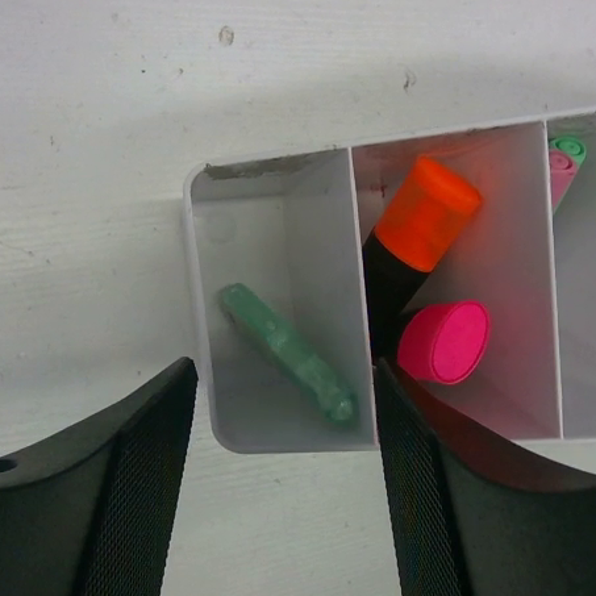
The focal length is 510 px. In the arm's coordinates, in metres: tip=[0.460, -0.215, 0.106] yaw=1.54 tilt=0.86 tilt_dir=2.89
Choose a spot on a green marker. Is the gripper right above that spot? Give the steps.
Green marker: at (298, 355)
Spot straight below the gripper: (239, 360)
Offset right in the picture ≈ 0.013 m
Offset up in the picture ≈ 0.006 m
Picture right, in the arm's axes = (cos(yaw), sin(yaw)) = (cos(1.54), sin(1.54)) = (0.031, 1.000)
Picture up, in the arm's axes = (-sin(yaw), cos(yaw)) = (-1.000, 0.031)
Move = offset right × picture right + offset up × picture up = 0.013 × (0.031, 1.000) + 0.006 × (-1.000, 0.031) = (-0.006, 0.013) m
Target = tip + move = (0.460, -0.215) + (-0.006, 0.013) = (0.454, -0.202) m
Length of the move = √((-0.006)² + 0.013²) = 0.014 m
Lined up (within 0.02 m)? 0.014 < 0.02, so yes
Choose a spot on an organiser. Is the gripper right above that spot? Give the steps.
Organiser: at (278, 224)
Spot straight below the gripper: (239, 360)
Offset right in the picture ≈ 0.017 m
Offset up in the picture ≈ 0.063 m
Picture right, in the arm's axes = (cos(yaw), sin(yaw)) = (cos(1.54), sin(1.54)) = (0.031, 1.000)
Picture up, in the arm's axes = (-sin(yaw), cos(yaw)) = (-1.000, 0.031)
Move = offset right × picture right + offset up × picture up = 0.017 × (0.031, 1.000) + 0.063 × (-1.000, 0.031) = (-0.062, 0.019) m
Target = tip + move = (0.460, -0.215) + (-0.062, 0.019) = (0.398, -0.196) m
Length of the move = √((-0.062)² + 0.019²) = 0.065 m
Lined up (within 0.02 m)? 0.065 ≥ 0.02, so no
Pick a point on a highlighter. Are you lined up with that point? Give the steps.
Highlighter: at (436, 201)
Spot straight below the gripper: (239, 360)
Offset right in the picture ≈ 0.055 m
Offset up in the picture ≈ 0.060 m
Picture right, in the arm's axes = (cos(yaw), sin(yaw)) = (cos(1.54), sin(1.54)) = (0.031, 1.000)
Picture up, in the arm's axes = (-sin(yaw), cos(yaw)) = (-1.000, 0.031)
Move = offset right × picture right + offset up × picture up = 0.055 × (0.031, 1.000) + 0.060 × (-1.000, 0.031) = (-0.058, 0.057) m
Target = tip + move = (0.460, -0.215) + (-0.058, 0.057) = (0.402, -0.158) m
Length of the move = √((-0.058)² + 0.057²) = 0.081 m
Lined up (within 0.02 m)? 0.081 ≥ 0.02, so no
